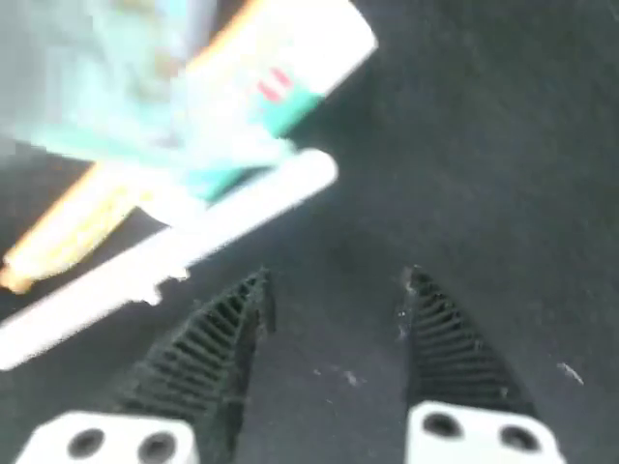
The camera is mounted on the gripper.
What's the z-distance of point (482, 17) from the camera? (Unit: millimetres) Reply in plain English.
133mm from the camera.
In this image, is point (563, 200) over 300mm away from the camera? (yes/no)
No.
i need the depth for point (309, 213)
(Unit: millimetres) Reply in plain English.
I'd estimate 151mm.
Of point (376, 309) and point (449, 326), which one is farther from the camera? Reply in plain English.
It's point (376, 309).
